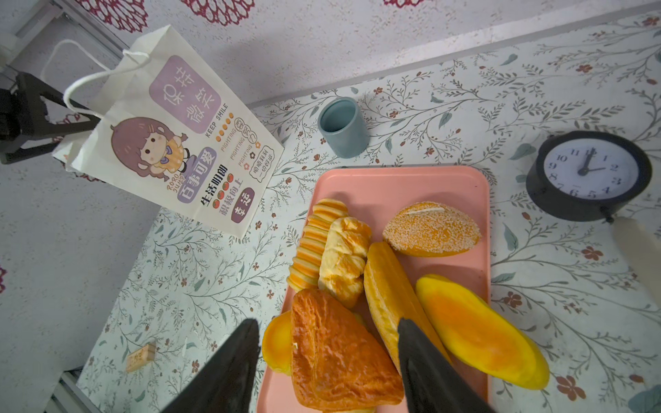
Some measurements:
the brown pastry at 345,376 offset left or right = Right: 1.8 centimetres.
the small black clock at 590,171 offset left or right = Right: 28.7 centimetres.
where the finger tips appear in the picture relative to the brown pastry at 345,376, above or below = Above.
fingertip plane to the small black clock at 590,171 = 17.1 centimetres.
